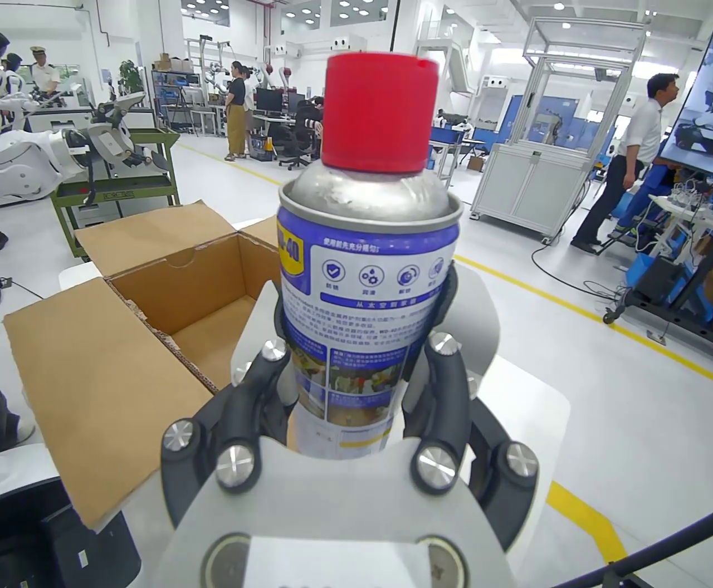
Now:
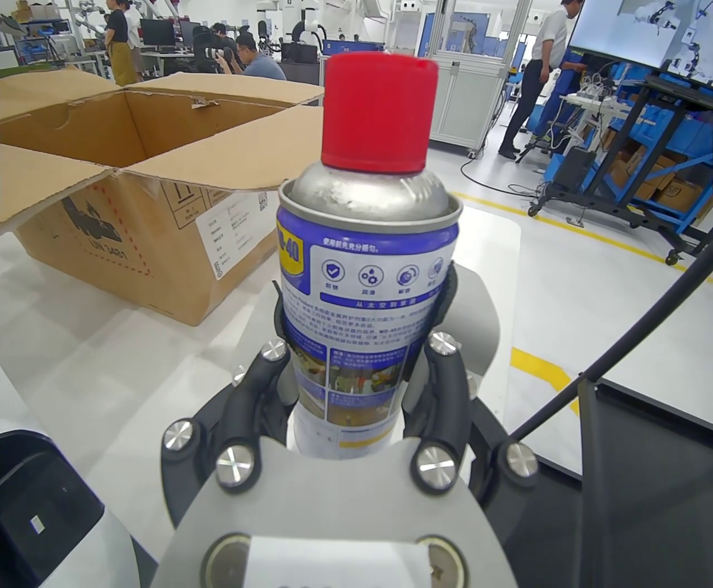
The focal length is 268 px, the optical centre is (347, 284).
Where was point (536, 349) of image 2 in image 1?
[585, 494]
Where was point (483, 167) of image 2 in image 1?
[556, 255]
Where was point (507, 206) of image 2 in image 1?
[579, 307]
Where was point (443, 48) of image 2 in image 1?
[525, 138]
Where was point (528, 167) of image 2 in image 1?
[609, 262]
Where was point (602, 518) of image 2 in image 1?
out of view
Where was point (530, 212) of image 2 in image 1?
[605, 319]
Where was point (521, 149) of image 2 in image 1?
[603, 240]
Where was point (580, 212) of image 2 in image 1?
[664, 326]
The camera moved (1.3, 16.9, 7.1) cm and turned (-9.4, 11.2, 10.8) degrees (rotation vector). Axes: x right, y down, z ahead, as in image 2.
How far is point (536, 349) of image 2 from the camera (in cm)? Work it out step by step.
Same point in image 1: (585, 494)
Lens distortion: too large to triangulate
Depth by eye ≈ 103.7 cm
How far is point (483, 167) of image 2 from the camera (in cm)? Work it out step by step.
Same point in image 1: (556, 255)
Lens distortion: too large to triangulate
Depth by eye ≈ 278.5 cm
